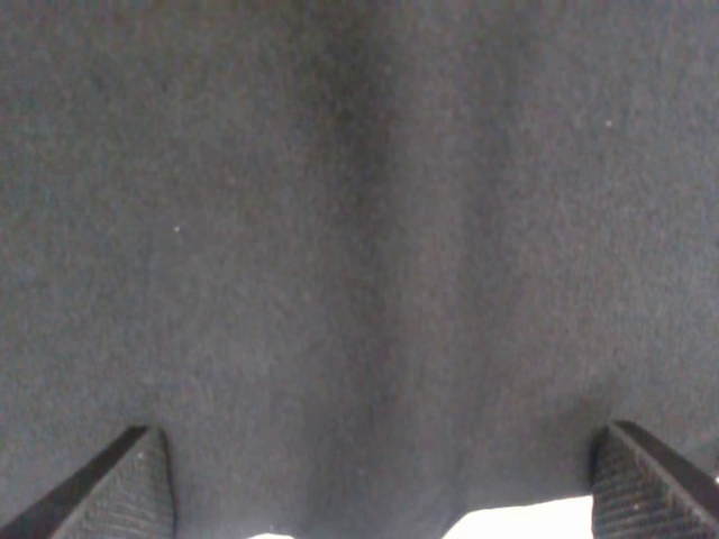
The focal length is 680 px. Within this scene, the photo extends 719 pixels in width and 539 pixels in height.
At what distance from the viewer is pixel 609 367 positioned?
0.370ft

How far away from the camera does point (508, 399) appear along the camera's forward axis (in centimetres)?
11.7

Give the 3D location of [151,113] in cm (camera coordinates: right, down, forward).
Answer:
(-2.7, -2.0, 9.0)

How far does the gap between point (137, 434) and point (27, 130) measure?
0.162 ft

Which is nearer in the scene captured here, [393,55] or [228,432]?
[393,55]

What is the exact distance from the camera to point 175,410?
0.11m

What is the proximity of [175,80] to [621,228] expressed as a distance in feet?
0.22

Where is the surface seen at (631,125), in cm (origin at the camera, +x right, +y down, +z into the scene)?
(3.7, -2.0, 9.6)

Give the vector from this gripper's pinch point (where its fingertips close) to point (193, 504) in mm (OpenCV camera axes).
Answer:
(-33, 13, 5)

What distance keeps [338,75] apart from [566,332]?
5.5 centimetres

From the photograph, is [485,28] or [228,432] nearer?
[485,28]

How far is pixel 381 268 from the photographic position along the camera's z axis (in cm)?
10.2

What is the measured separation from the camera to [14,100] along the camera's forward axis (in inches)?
3.56

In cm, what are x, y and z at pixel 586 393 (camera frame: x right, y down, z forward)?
(3.8, 2.1, 11.6)

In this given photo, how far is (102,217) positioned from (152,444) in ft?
0.12

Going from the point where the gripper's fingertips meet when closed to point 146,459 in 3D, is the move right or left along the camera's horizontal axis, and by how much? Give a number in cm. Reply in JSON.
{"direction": "left", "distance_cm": 3.6}

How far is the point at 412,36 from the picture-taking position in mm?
83

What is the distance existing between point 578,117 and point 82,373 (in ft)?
0.28

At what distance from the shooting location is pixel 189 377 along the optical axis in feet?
0.36

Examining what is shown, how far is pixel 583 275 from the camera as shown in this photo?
0.348 feet

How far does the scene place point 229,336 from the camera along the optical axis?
0.352 feet

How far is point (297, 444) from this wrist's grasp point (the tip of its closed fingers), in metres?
0.01
